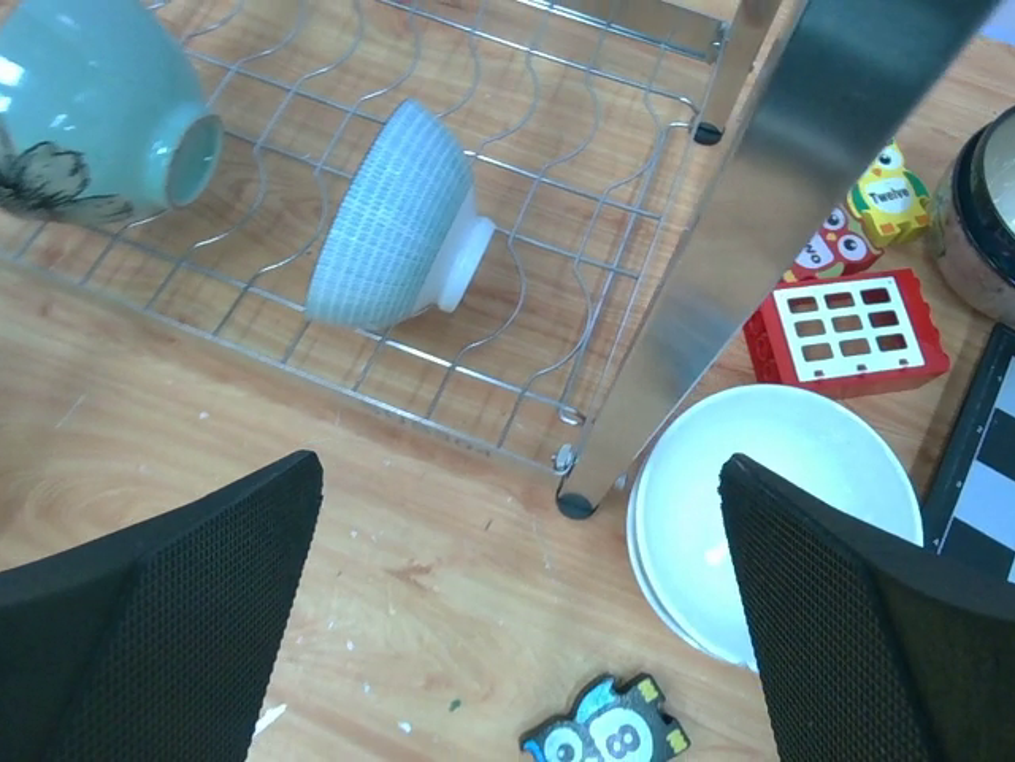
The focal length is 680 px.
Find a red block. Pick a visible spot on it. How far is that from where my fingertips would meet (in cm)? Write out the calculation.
Where the fingertips would meet: pixel (518, 467), depth ≈ 14.9 cm
Red block: pixel (844, 334), depth ≈ 37.2 cm
Ahead = object depth − fingertip depth = 37.2 − 14.9 = 22.3 cm
Right of the fingertips ≈ 16.9 cm
Down from the fingertips ≈ -4.3 cm
Straight-line distance = √(ahead² + right² + down²) = √(22.3² + 16.9² + (-4.3)²) = 28.3 cm
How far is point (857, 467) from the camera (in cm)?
28.7
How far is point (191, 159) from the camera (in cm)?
32.8
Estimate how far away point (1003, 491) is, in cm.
35.8
